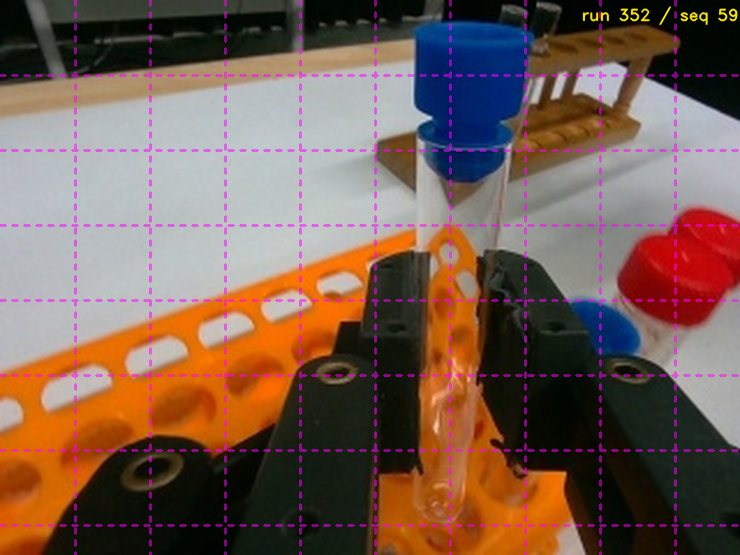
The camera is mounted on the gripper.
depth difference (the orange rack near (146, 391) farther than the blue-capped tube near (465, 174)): 3.2 inches
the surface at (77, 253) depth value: 10.3 inches
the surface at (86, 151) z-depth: 12.9 inches
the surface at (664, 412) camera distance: 2.4 inches
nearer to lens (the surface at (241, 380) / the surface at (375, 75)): the surface at (241, 380)
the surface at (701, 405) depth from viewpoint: 8.9 inches
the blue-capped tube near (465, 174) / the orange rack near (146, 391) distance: 4.9 inches
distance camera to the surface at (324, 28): 93.2 inches
